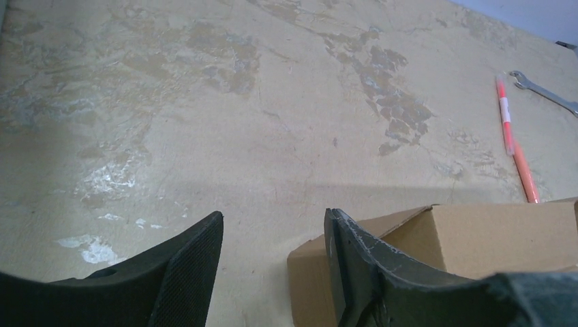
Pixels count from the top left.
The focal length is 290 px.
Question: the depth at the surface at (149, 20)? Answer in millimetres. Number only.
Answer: 276

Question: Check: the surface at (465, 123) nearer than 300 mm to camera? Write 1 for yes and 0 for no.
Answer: 0

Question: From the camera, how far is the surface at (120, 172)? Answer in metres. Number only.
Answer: 0.214

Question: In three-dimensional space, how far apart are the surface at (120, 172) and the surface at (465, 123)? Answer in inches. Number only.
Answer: 15.9

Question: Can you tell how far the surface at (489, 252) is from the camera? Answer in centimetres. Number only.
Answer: 17.5

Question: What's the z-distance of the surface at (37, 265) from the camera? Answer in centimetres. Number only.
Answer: 17.7

